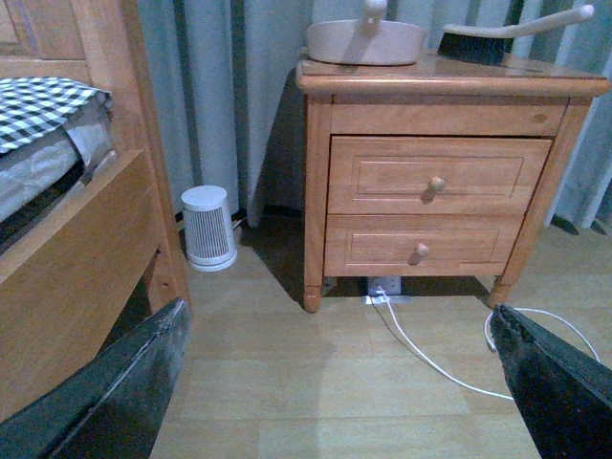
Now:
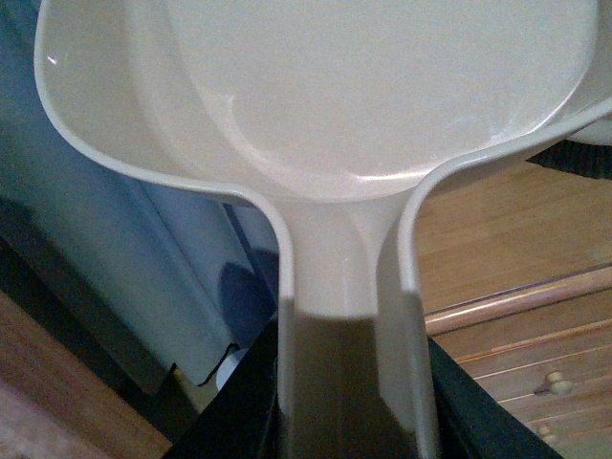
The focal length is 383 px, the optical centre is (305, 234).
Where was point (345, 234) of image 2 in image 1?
out of view
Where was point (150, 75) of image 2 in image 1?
out of view
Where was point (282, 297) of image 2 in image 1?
moved
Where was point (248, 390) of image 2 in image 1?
on the gripper
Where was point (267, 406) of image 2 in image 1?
on the gripper
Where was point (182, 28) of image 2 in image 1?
out of view
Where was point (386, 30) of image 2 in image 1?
out of view
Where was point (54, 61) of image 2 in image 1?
out of view
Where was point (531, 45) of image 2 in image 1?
out of view
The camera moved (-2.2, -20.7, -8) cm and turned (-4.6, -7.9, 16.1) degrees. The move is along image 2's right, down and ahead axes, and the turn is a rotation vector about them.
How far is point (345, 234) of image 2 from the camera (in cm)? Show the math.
Match in image 1: out of view, so can't triangulate
Estimated depth ≈ 10.1 cm
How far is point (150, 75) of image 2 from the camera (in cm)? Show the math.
Match in image 1: out of view, so can't triangulate
Estimated depth ≈ 18.5 cm
